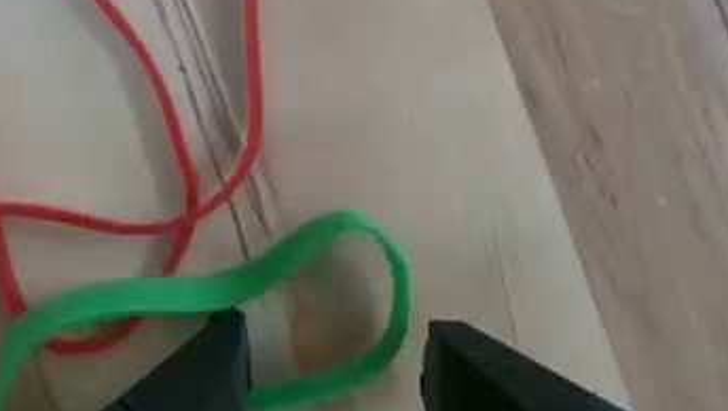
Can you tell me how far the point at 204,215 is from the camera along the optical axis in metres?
0.104

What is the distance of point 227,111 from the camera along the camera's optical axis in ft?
0.346

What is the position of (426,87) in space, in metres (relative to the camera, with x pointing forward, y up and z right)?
(0.111, 0.018, 0.009)

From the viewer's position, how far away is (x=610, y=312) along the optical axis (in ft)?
0.383

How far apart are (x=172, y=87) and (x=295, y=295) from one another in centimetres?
3.8

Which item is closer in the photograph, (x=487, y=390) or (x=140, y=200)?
(x=487, y=390)

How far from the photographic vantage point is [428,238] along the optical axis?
0.111 meters

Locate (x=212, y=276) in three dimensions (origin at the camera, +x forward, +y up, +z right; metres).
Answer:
(0.105, -0.011, -0.024)

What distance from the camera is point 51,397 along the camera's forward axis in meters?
0.102

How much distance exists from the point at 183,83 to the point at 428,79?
0.038m

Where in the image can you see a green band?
(202,314)

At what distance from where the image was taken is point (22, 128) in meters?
0.100

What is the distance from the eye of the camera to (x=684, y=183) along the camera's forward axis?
0.118 meters

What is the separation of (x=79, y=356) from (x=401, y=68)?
0.068m

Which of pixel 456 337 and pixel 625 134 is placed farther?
pixel 625 134

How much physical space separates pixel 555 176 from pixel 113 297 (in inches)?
2.84

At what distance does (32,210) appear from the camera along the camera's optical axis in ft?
0.326
